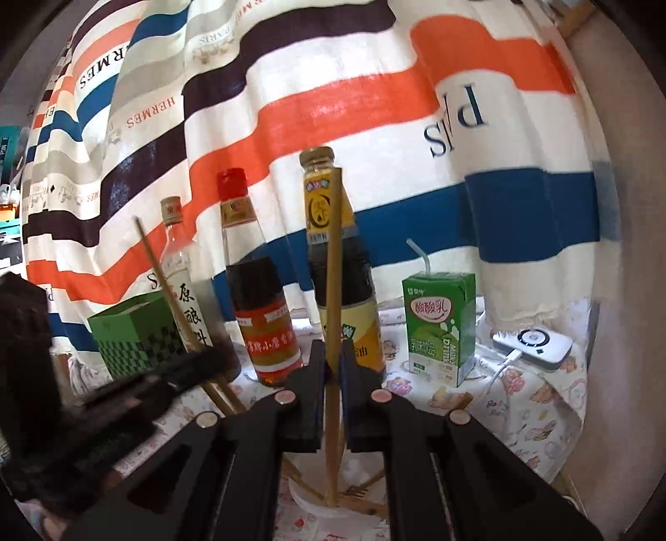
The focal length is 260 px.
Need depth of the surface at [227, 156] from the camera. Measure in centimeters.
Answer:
The depth is 27.3 centimeters.
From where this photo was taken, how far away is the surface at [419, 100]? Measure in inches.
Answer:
It's about 7.9 inches away.
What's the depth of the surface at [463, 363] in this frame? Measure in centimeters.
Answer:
I'd say 21.4 centimeters.
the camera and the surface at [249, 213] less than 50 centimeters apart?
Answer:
Yes.
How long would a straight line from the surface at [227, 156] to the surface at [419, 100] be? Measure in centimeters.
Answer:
Somewhere around 23.3 centimeters.
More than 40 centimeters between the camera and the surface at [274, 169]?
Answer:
No.
